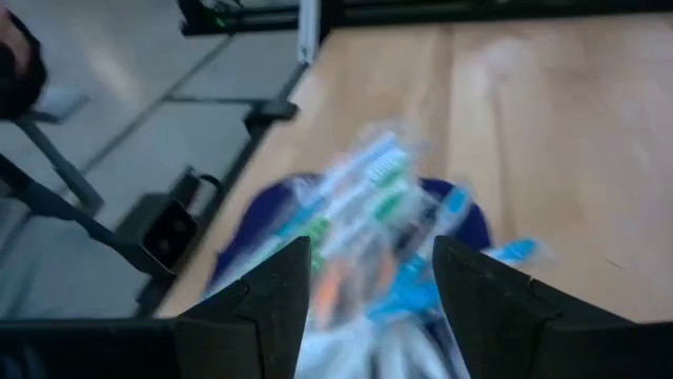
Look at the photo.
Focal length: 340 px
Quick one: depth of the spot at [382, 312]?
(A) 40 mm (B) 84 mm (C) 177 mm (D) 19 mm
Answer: C
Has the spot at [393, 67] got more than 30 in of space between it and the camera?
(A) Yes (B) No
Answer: B
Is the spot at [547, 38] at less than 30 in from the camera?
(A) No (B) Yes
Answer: B
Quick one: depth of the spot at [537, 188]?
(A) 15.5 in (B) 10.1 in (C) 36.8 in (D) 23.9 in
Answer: B
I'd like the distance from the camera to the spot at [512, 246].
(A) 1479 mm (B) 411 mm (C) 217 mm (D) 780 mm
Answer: C
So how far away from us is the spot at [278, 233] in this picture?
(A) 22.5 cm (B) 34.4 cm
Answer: A
